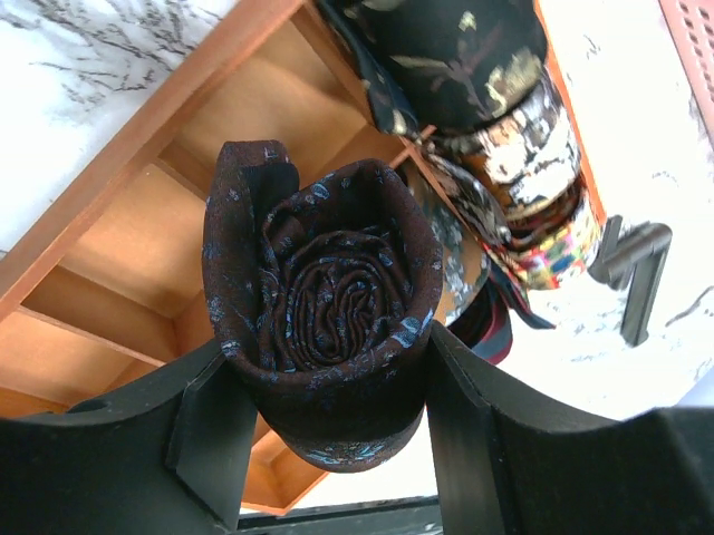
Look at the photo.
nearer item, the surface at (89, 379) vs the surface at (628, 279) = the surface at (89, 379)
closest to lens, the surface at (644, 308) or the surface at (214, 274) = the surface at (214, 274)
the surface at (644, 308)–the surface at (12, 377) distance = 23.2 inches
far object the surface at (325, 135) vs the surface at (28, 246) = the surface at (325, 135)
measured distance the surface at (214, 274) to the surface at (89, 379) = 8.0 inches
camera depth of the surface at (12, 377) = 9.3 inches
